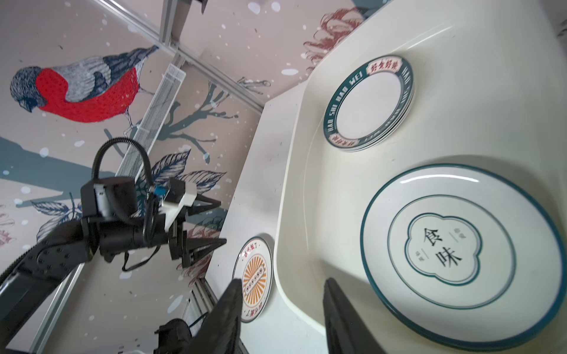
Move the end effector until it points at the thin-rimmed lettered plate at (369, 103) — how far in each direction, sideways and vertical? [mm] A rough figure will do.
169 mm to the right, 29 mm up

tcp to the thin-rimmed lettered plate at (369, 103) along the approach axis, how far
[mm] A rough figure will do.
331 mm

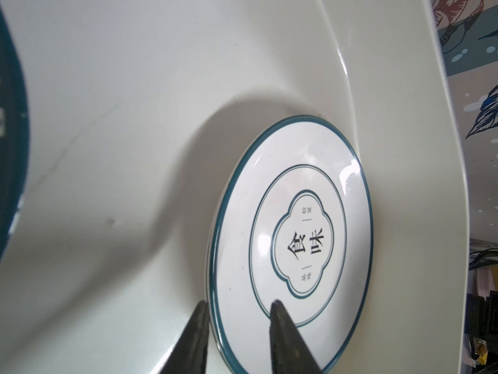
tcp to the plate at (290, 250) along the approach axis, how far
[mm] A rough figure will do.
62 mm

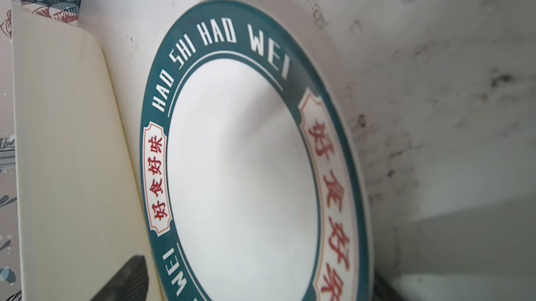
tcp to the green-rimmed plate at (252, 178) along the approach axis, how far
[mm] A rough figure will do.
41 mm

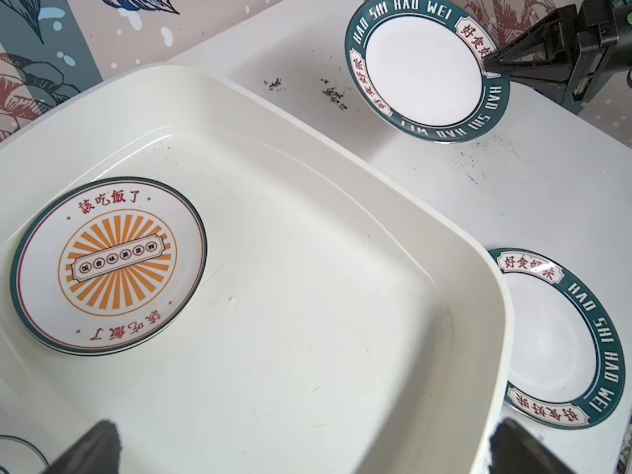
tcp to the thin-rimmed plate at (565, 378) along the approach axis, how far
[mm] A rough figure will do.
219 mm

